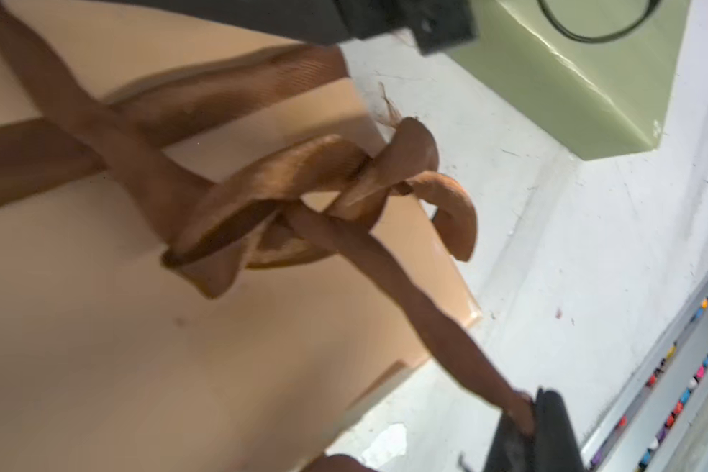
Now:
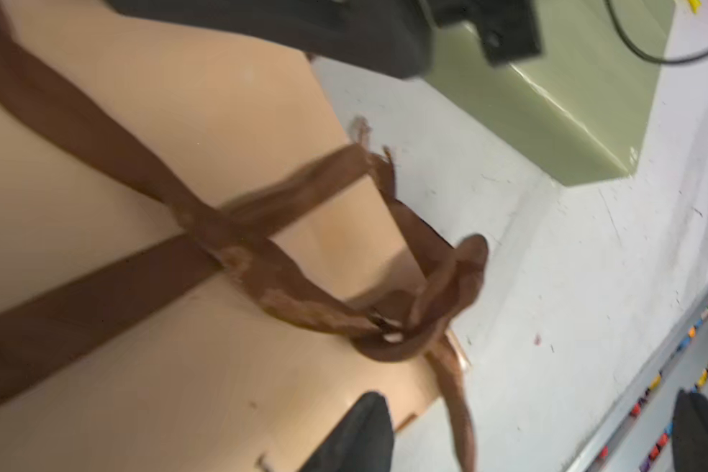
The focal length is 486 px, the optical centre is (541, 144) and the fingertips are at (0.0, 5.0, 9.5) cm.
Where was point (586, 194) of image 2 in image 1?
[604, 168]
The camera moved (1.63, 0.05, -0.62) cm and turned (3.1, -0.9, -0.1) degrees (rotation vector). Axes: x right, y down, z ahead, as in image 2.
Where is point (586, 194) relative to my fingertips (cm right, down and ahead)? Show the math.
Match in image 1: (604, 168)
Lens distortion: small
Corrected for the turn = (604, 168) rotated by (-3.1, 0.9, 0.1) degrees = (612, 195)
Parallax in x = 612 − 586 = 26 px
Pixels from centre = 612 − 541 = 71 px
Depth = (focal length × move right − pixels from centre × move ahead) ÷ parallax = (486 × 1.63 − 71 × (-0.62)) ÷ 26 = (792.18 − (-44.02)) ÷ 26 = 836.2 ÷ 26 = 32.2 cm
Right of the camera ≈ 3.0 cm
Down from the camera ≈ 3.1 cm
Offset = (right, down, depth) − fingertips = (3.0, 3.1, 32.2) − (0.0, 5.0, 9.5) = (3.0, -1.9, 22.7) cm
Would closing now pinch that exact spot? no
